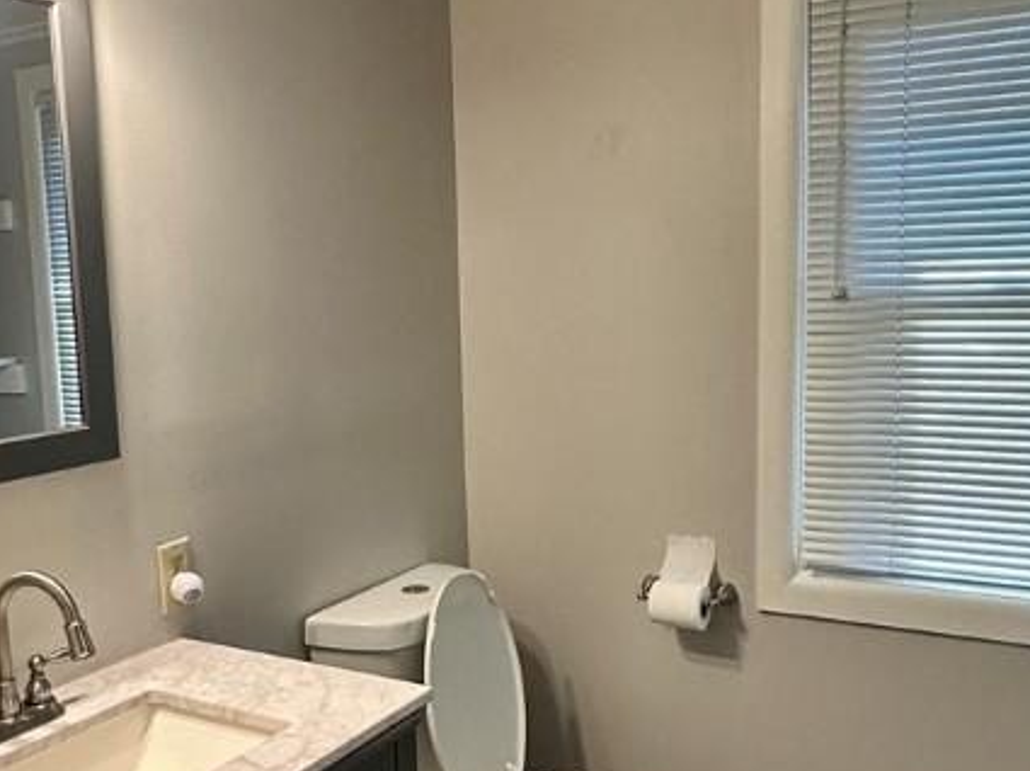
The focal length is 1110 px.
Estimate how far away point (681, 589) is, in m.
2.422
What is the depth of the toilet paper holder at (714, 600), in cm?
243.4
